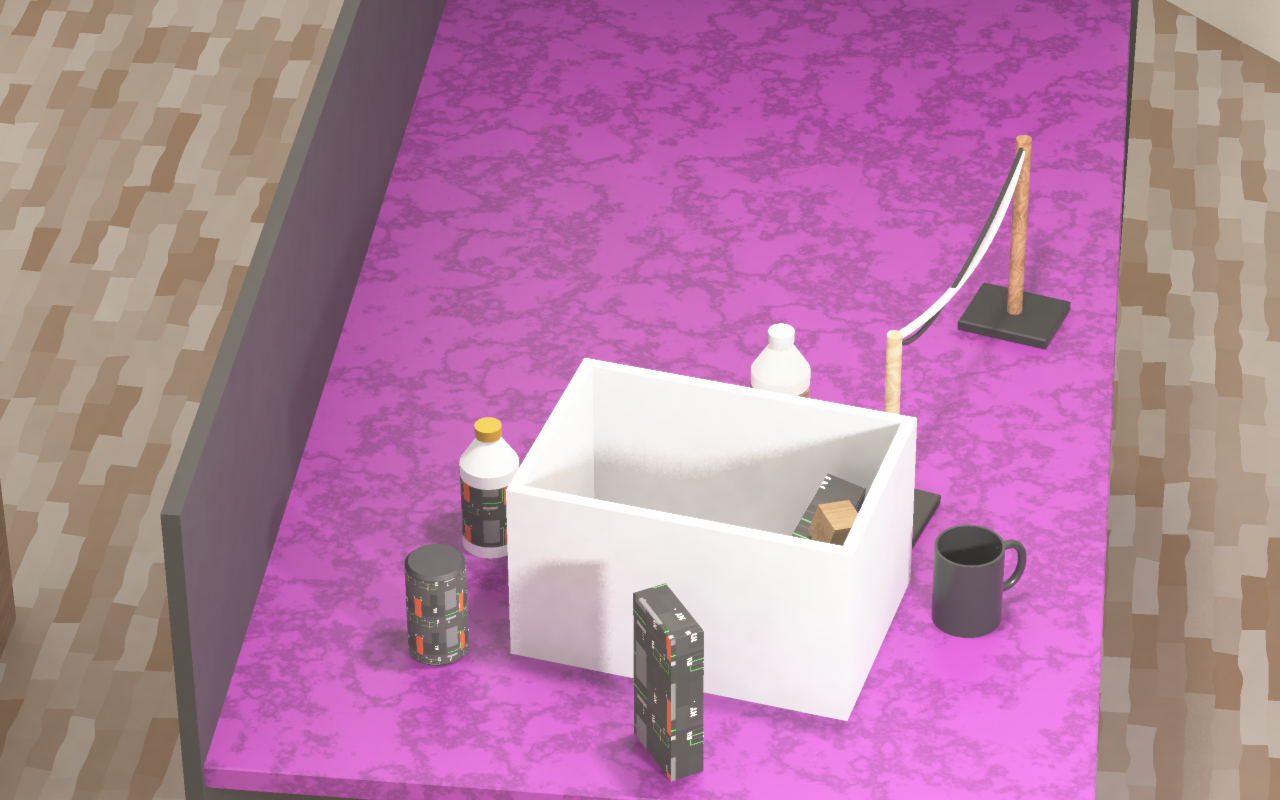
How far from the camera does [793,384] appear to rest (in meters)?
4.74

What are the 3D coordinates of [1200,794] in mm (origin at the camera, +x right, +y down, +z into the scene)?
(754, 531, 5607)

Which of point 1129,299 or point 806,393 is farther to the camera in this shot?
point 1129,299

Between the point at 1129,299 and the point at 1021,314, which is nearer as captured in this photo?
the point at 1021,314

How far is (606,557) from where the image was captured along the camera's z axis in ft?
14.49

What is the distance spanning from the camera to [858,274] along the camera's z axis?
5.15m

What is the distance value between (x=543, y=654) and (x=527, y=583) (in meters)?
0.10

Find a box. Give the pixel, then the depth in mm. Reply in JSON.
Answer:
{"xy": [668, 681], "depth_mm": 4286}

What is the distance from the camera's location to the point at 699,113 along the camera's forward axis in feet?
17.92

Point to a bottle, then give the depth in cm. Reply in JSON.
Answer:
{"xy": [486, 490], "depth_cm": 462.1}

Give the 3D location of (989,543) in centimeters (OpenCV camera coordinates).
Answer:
(38.2, 15.7, 456.0)

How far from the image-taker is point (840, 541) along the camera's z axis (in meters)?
4.45

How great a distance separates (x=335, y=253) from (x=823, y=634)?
913 mm

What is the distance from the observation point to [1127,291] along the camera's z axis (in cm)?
661.0

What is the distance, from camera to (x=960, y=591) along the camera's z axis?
4518 millimetres

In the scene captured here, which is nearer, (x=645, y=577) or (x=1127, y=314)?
(x=645, y=577)

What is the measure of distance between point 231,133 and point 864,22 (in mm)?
1687

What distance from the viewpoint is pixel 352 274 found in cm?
509.8

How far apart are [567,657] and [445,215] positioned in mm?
923
